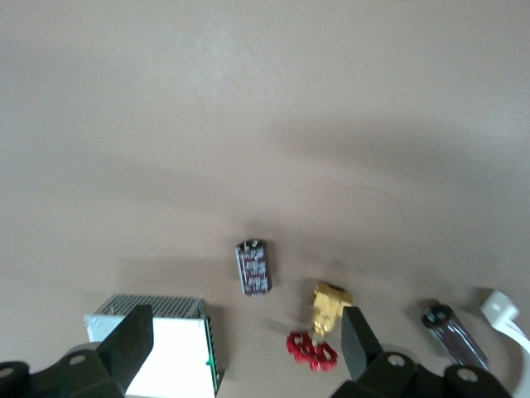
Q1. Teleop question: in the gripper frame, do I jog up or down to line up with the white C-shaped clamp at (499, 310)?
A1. Down.

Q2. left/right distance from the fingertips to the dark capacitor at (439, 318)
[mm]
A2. Right 167 millimeters.

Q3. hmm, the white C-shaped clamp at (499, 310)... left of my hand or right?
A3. Right.

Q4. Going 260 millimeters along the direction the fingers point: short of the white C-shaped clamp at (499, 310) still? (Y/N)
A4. N.

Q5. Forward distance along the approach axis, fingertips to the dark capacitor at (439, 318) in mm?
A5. 122 millimeters.

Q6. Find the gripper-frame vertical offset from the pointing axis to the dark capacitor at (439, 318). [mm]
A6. Down 55 millimeters.

